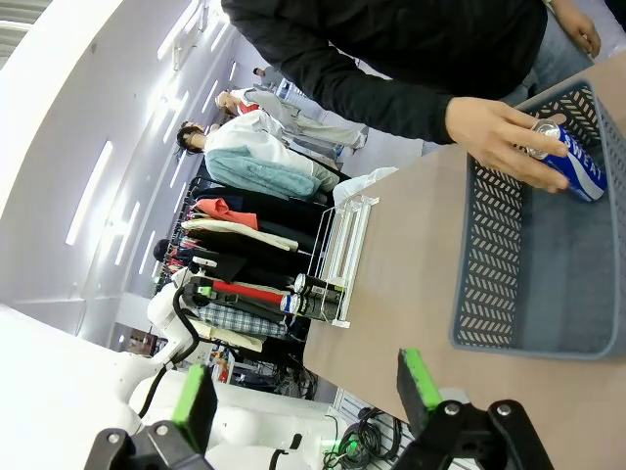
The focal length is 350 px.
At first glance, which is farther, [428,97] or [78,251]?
[78,251]

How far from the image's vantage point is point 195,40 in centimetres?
418.0

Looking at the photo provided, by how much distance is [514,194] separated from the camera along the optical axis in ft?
1.590

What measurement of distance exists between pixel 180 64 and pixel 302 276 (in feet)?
14.347

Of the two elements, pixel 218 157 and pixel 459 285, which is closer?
pixel 459 285

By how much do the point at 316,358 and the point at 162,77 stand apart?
411.8 centimetres

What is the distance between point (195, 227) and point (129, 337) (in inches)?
142.14

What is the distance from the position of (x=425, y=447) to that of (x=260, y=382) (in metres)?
3.541

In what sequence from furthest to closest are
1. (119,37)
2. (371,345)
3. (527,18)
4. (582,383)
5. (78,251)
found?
1. (78,251)
2. (119,37)
3. (371,345)
4. (527,18)
5. (582,383)

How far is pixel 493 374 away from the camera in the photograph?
449mm

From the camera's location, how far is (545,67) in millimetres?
571

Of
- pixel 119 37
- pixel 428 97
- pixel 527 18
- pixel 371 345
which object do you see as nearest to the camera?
pixel 428 97

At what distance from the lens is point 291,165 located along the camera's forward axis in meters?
2.197

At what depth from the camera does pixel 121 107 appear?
319.8cm

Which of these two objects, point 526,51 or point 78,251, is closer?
point 526,51

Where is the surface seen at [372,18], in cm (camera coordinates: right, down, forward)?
(10.3, -39.3, 53.1)

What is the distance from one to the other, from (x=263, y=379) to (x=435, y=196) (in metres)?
3.081

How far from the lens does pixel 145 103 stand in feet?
11.942

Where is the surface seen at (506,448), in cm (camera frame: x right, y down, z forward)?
(5.2, 5.6, 7.4)

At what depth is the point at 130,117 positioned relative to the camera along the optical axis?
11.295 feet

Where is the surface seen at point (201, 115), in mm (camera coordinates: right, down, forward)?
(-1861, -2095, 5400)

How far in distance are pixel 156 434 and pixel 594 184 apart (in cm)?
48.5

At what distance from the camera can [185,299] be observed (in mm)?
1020
